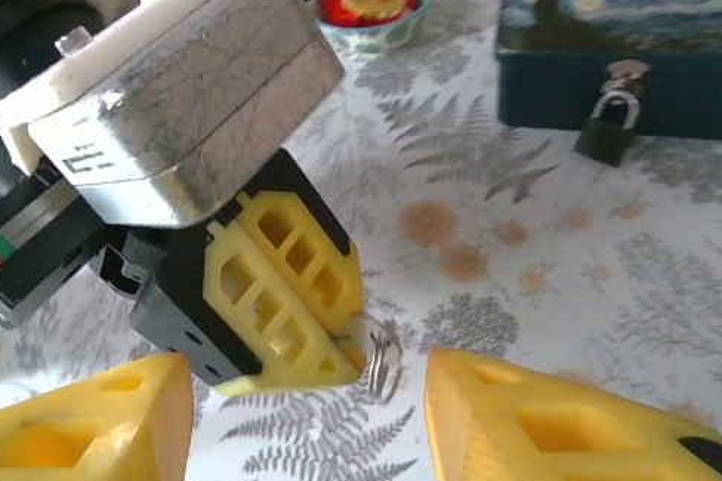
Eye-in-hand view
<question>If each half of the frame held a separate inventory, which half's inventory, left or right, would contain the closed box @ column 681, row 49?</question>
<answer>Right.</answer>
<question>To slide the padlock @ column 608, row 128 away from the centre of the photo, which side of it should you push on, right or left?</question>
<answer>Left.</answer>
